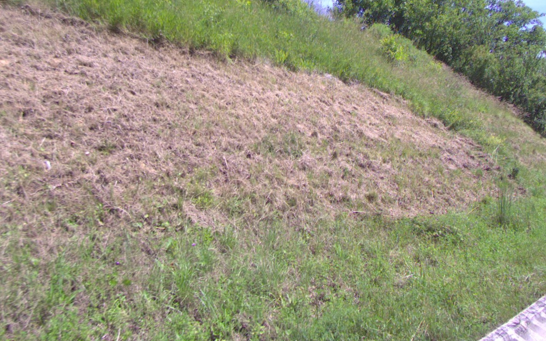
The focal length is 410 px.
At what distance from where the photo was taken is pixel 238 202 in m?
4.41

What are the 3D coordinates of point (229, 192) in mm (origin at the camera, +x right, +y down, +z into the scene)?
(-466, 223, 4467)

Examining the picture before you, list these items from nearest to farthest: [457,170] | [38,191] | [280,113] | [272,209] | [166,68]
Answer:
[38,191]
[272,209]
[166,68]
[280,113]
[457,170]

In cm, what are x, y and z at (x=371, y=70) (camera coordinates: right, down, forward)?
(260, -254, 1096)

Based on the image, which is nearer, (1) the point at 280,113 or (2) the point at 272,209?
(2) the point at 272,209

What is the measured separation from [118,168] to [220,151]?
137cm

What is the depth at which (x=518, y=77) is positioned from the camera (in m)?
23.8

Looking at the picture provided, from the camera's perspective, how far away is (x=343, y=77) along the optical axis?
1049 centimetres

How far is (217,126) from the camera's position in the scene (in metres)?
5.58

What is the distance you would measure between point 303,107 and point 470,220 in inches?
129

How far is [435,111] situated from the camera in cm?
1146

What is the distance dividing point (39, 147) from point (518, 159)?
11.1 meters

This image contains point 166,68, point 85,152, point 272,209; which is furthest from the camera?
point 166,68

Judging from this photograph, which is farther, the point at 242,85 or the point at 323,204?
the point at 242,85

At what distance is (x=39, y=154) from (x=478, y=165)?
9.05 m

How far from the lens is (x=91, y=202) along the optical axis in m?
3.51

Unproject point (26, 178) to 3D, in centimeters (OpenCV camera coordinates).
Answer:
(-203, 7, 337)

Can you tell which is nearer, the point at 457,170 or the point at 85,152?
the point at 85,152

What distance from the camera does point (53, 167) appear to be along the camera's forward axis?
3622 mm

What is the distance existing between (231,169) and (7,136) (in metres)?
2.28

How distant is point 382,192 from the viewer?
20.4 feet

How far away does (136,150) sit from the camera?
432 cm

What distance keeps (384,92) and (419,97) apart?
1.32 metres
